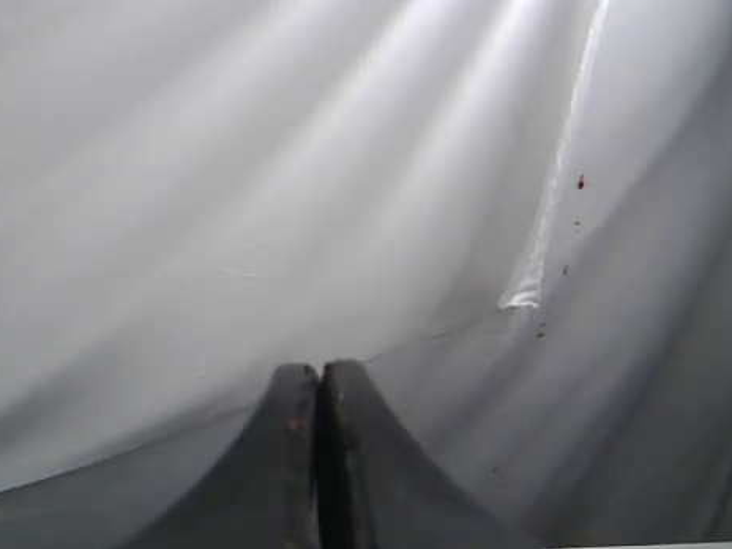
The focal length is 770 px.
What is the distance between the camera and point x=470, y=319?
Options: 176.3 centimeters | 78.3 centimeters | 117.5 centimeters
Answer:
117.5 centimeters
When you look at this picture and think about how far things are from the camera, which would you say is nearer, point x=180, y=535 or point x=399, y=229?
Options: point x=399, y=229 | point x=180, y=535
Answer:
point x=180, y=535
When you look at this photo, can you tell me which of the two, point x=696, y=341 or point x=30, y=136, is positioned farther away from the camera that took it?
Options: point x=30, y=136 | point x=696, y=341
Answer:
point x=696, y=341
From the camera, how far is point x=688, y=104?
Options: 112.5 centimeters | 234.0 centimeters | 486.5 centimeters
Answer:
112.5 centimeters
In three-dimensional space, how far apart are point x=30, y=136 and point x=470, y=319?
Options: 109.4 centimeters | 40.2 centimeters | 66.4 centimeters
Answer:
66.4 centimeters
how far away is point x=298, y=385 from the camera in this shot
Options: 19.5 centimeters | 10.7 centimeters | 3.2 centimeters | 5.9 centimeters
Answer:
10.7 centimeters
